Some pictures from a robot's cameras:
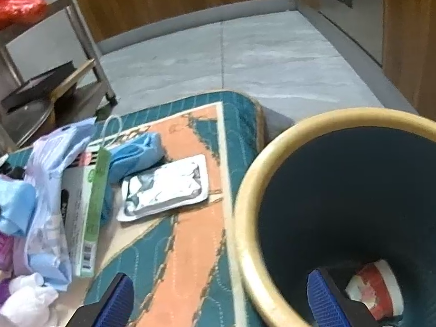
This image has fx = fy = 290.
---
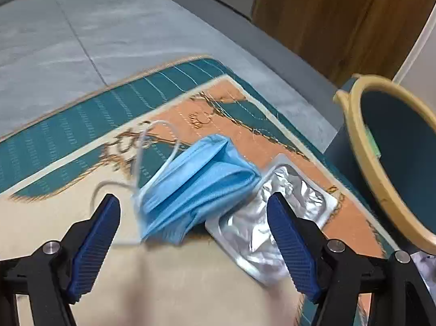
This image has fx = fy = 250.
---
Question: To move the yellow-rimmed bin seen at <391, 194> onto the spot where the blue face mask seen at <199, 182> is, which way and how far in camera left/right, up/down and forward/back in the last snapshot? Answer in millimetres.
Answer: left by 168 mm, then up by 21 mm, then back by 3 mm

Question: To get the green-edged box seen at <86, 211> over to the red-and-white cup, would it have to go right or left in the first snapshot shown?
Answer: right

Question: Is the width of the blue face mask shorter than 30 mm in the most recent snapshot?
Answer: no

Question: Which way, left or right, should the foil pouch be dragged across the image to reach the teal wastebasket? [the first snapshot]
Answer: right

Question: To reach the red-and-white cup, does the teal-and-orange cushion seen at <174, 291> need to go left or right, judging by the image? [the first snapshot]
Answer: right

